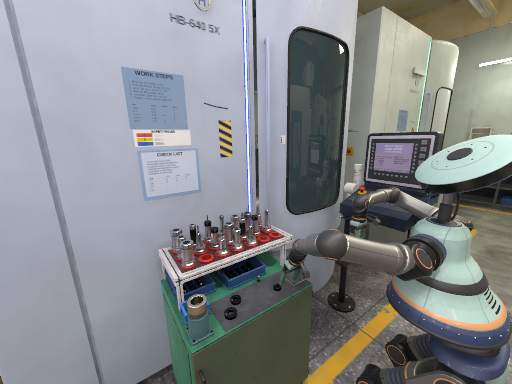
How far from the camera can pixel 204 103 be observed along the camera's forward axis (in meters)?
1.222

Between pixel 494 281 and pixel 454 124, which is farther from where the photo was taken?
pixel 454 124

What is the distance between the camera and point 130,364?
1.258 meters

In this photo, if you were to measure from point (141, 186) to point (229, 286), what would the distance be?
68.6 centimetres

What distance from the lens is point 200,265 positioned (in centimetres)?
105.1

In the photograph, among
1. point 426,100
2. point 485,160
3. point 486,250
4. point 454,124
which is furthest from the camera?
point 454,124

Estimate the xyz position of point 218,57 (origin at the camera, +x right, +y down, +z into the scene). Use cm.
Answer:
(-21.0, -75.4, 122.2)

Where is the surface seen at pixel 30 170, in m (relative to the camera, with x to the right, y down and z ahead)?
(-0.907, -0.087, 0.877)

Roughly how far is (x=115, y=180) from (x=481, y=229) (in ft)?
16.270

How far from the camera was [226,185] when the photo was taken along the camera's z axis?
1402 millimetres

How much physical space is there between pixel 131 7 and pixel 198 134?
1.981 ft

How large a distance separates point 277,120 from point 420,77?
2811 mm

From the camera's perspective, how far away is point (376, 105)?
249.4cm

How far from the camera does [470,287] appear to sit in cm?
70.6

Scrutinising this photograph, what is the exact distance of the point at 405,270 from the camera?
0.635 meters

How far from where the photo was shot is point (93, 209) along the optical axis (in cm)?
102.1

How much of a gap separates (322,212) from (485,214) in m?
4.424

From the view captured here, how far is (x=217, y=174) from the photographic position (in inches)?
53.19

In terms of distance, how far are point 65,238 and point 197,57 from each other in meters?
1.091

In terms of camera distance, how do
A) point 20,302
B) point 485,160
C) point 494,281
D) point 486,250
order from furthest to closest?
1. point 486,250
2. point 494,281
3. point 20,302
4. point 485,160

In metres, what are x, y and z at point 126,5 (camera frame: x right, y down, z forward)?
(-0.566, -0.815, 0.953)

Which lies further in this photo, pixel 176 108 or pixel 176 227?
pixel 176 227

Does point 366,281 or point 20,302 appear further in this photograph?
point 366,281
